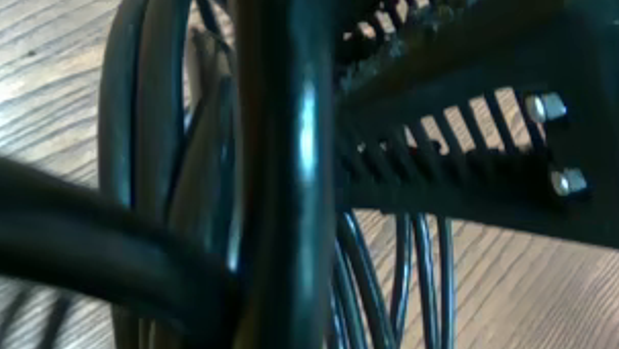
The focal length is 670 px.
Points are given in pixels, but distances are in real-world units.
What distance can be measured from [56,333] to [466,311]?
0.235 m

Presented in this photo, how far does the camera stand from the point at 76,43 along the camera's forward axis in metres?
0.309

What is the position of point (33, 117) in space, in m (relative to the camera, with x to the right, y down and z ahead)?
(-0.125, -0.026, 0.288)

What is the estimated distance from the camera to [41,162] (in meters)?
0.284

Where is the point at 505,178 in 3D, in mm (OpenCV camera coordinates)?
(38, 1, 138)

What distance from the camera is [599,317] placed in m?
0.462

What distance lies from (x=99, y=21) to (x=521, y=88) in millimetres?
257

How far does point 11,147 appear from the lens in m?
0.278

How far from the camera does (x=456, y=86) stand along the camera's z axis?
116mm

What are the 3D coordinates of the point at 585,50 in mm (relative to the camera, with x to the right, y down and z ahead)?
(38, -17, 97)

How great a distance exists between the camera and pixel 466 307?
40.0 centimetres

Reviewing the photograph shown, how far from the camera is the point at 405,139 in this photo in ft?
0.465

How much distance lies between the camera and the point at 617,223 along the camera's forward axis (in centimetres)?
12.9

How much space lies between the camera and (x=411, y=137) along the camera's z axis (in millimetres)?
142

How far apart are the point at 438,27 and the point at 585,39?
2.7 centimetres

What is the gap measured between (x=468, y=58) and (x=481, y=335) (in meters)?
0.318
